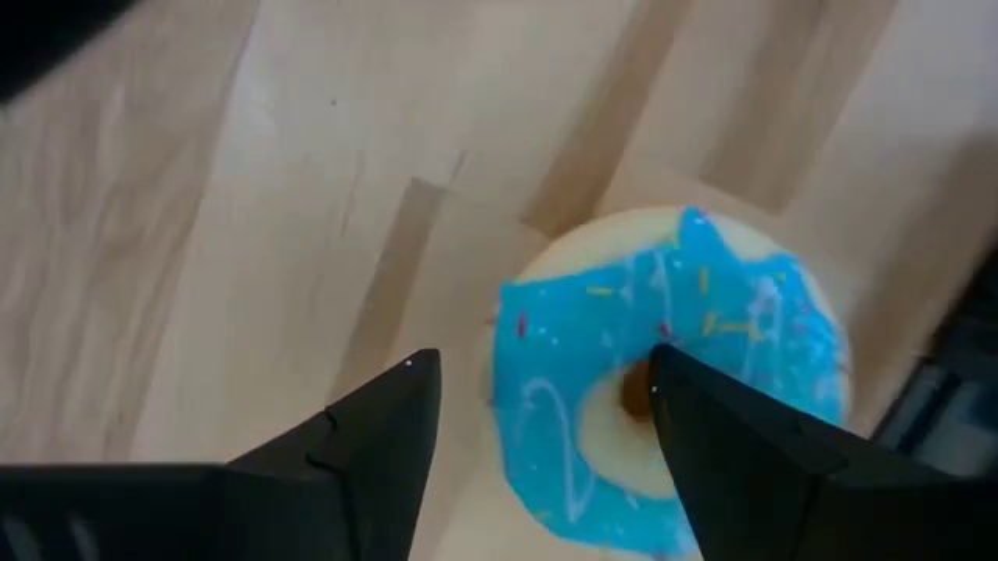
sideways offset of the blue-iced donut from fingertips - right 0.031 m
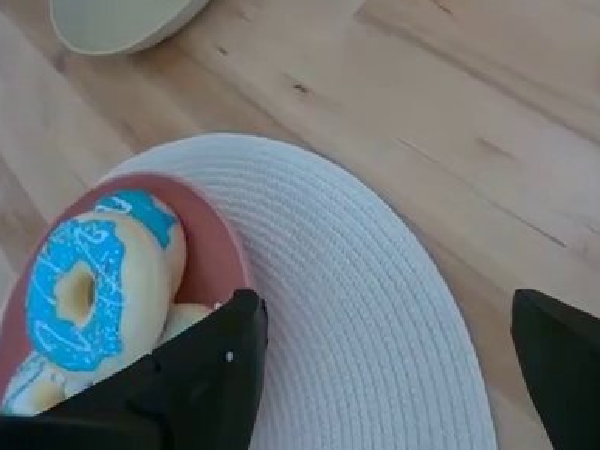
sideways offset of the blue-iced donut located at x=98, y=287 from fingertips - left 0.124 m
